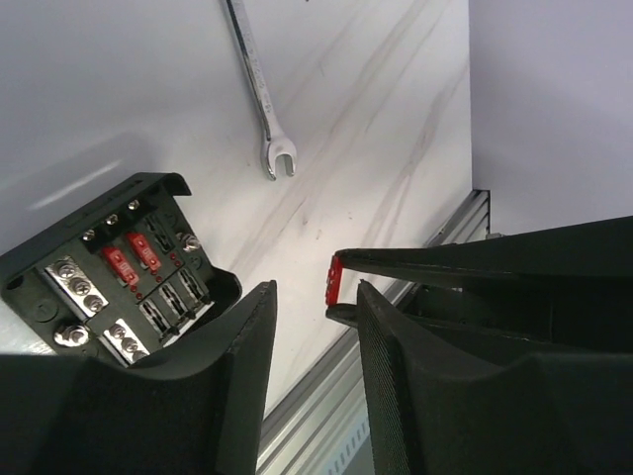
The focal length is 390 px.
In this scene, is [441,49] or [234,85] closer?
[234,85]

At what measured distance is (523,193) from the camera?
629 mm

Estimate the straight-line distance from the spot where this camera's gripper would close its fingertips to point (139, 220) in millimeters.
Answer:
89

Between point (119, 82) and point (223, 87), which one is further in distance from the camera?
point (223, 87)

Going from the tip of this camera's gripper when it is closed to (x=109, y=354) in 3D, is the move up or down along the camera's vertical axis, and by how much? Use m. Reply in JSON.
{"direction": "down", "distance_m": 0.037}

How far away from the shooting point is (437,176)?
52.0cm

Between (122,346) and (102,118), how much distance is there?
0.366ft

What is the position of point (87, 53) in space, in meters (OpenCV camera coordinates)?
(-0.107, -0.087, 0.179)

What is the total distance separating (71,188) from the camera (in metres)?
0.182

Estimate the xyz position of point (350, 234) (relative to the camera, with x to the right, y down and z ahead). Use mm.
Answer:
(33, -5, 373)

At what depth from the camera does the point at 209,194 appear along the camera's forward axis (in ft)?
0.795

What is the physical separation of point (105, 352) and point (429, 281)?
0.154m

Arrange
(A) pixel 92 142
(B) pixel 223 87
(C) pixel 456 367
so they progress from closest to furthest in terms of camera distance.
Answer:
1. (C) pixel 456 367
2. (A) pixel 92 142
3. (B) pixel 223 87

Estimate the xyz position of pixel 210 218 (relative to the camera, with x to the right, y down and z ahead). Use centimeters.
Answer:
(-6.7, -1.3, 24.5)

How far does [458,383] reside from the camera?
1.64 inches

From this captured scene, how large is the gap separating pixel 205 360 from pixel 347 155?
0.980 ft

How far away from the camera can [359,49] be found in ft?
1.131

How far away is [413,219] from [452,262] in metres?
0.334

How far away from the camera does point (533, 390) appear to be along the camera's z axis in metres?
0.033

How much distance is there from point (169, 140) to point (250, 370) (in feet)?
0.535

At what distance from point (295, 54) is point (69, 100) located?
0.531 ft

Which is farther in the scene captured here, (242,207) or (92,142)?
(242,207)

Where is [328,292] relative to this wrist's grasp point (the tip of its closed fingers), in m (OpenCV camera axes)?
(0.012, 0.005, 0.016)

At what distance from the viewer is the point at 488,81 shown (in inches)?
22.46

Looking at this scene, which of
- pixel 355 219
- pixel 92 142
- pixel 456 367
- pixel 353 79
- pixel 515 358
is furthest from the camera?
pixel 355 219

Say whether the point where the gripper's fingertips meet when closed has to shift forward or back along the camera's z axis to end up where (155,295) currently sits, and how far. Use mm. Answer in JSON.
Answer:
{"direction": "forward", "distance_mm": 45}

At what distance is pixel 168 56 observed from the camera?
0.209 metres
